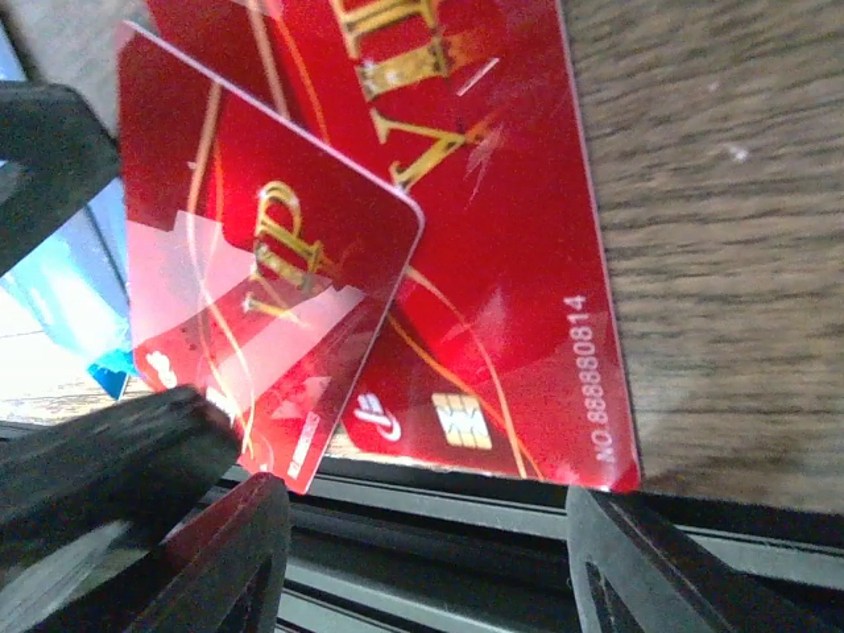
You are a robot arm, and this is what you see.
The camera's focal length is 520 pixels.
Is the card at column 271, row 249 on the gripper's right or left side?
Answer:
Left, no doubt.
I'm the arm. In my wrist camera, how far is the card at column 271, row 249 above or below where I'm pointing? Measure in cm.
Answer:
Approximately 4.6 centimeters up.
I need the approach-axis distance from the fingertips to the card at column 271, row 249. Measure in cm.
Answer:
Looks like 0.8 centimeters.
